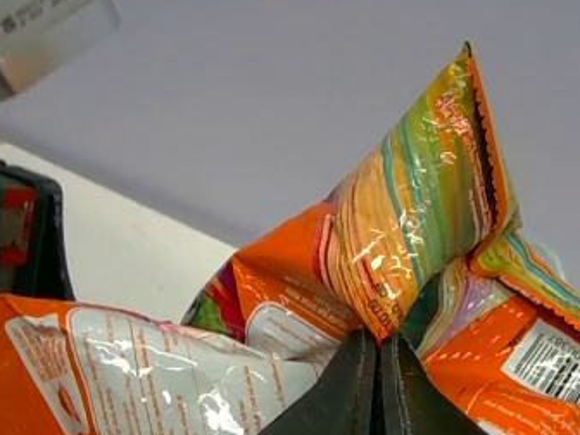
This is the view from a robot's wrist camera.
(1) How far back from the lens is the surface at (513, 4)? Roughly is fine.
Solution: around 16 inches
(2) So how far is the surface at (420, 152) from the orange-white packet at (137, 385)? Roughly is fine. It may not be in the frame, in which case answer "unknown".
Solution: around 3 inches
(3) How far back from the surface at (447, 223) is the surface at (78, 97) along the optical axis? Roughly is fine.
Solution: around 19 inches
